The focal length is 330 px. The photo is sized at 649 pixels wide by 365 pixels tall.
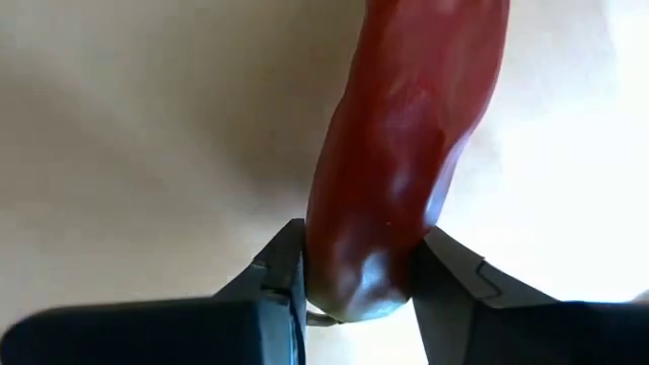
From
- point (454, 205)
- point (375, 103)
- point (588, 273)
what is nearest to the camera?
point (375, 103)

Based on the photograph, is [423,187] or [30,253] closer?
[423,187]

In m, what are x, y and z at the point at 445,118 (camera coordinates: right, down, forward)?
(0.028, -0.015, 0.076)

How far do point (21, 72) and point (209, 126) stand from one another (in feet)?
0.148

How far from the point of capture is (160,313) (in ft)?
0.118

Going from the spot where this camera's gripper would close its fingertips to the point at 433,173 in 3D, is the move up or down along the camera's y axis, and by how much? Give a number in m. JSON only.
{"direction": "up", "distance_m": 0.020}

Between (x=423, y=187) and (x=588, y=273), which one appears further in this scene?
(x=588, y=273)

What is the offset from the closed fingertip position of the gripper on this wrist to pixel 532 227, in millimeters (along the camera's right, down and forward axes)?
(78, 1, 30)

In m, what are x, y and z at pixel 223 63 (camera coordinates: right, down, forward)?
(-0.027, -0.032, 0.089)

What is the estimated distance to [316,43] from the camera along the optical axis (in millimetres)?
91

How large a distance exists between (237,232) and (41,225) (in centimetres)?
5.8

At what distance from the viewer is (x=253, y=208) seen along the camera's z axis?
0.110 m

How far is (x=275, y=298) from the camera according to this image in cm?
6.1

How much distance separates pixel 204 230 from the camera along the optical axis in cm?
11.0

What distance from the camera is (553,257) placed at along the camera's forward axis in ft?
0.495

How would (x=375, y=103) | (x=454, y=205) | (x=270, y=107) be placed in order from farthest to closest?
(x=454, y=205) → (x=270, y=107) → (x=375, y=103)

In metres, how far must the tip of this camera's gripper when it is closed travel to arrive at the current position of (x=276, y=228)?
0.028

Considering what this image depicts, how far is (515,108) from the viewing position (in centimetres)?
11.2

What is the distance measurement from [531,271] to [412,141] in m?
0.120

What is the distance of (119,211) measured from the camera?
101mm

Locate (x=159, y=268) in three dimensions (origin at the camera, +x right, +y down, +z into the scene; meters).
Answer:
(-0.057, 0.030, 0.113)

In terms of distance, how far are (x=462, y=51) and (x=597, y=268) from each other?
154 millimetres

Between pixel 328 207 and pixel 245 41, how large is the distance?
0.161 feet

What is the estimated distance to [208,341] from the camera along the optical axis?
0.122ft

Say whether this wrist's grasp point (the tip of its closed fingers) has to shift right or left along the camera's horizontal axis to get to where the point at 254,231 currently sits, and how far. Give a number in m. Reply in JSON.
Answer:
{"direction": "left", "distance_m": 0.035}

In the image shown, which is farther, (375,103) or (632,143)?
(632,143)
